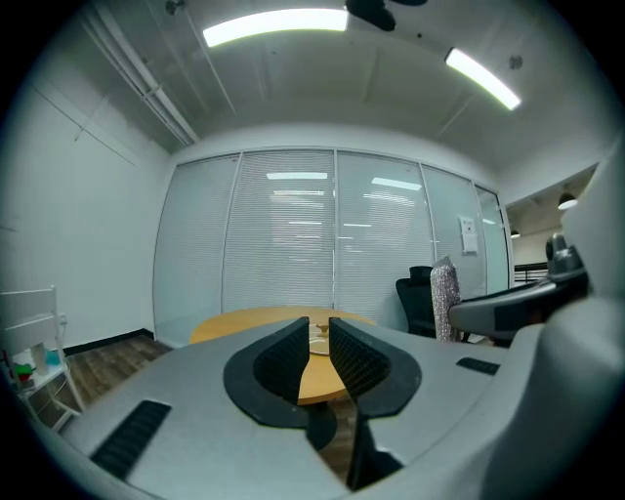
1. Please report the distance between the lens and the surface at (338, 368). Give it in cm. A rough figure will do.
approximately 9 centimeters
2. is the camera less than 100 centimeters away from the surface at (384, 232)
no
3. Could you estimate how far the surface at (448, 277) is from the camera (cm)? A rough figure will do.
approximately 12 centimeters
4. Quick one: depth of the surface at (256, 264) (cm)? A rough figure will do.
approximately 126 centimeters
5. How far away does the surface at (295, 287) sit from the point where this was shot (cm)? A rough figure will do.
approximately 123 centimeters
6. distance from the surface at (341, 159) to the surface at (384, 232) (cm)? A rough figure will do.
approximately 88 centimeters
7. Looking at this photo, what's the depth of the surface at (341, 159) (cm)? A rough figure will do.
approximately 140 centimeters
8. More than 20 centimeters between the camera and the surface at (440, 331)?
no
